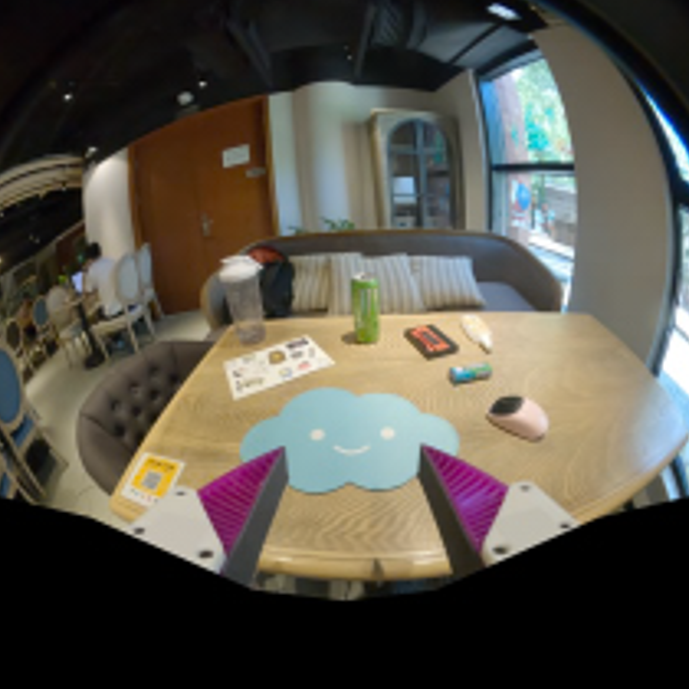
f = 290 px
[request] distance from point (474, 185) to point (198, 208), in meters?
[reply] 2.924
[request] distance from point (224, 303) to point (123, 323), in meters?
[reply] 1.508
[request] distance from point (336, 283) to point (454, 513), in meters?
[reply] 1.380
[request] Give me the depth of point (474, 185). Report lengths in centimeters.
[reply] 214.5
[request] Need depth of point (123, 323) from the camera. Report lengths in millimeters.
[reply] 2006
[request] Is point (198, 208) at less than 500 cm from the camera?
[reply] Yes.
